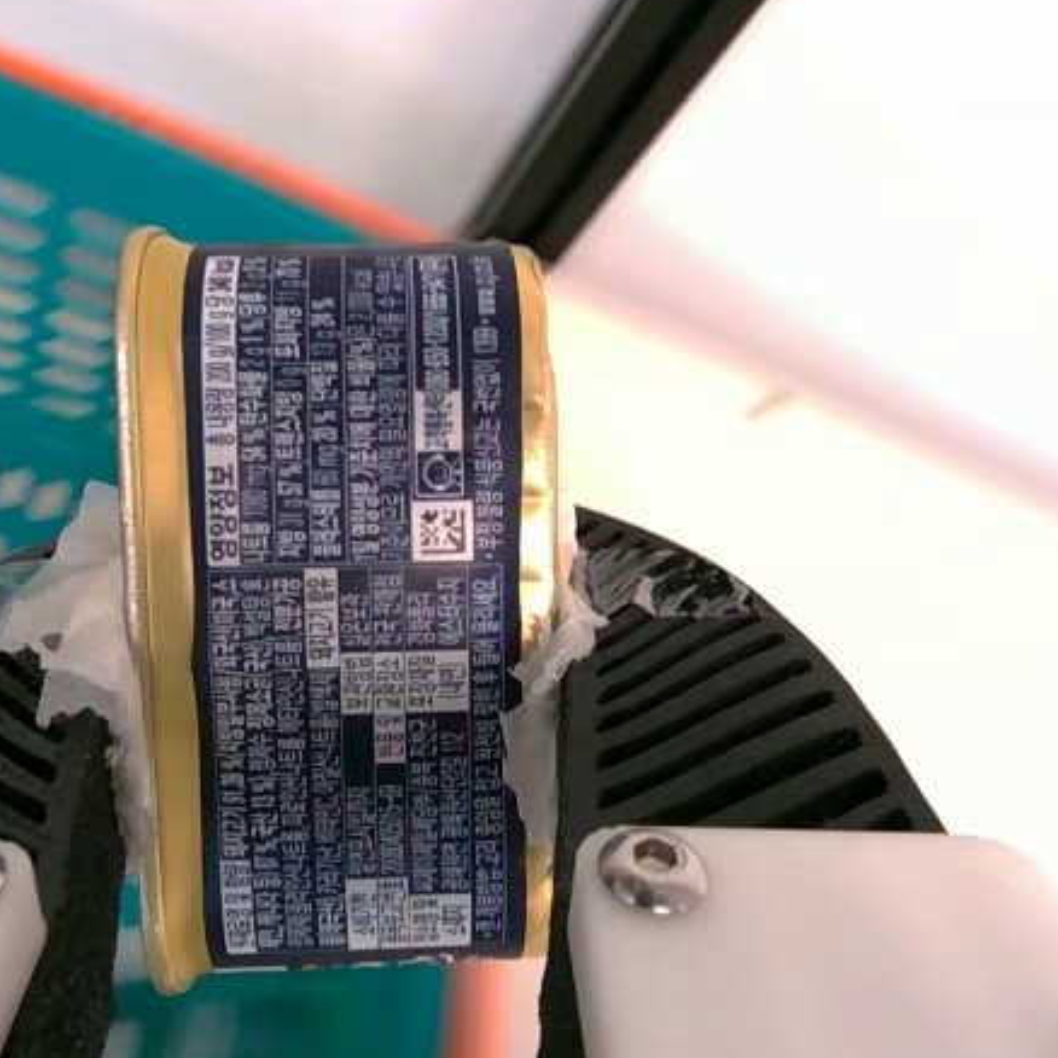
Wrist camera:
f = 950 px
Input: Tell me how wide the can at (361, 602) is. [inches] No need to be exact.
Output: 2
Input: The can at (361, 602), length end to end? [inches] No need to be exact.
Output: 3
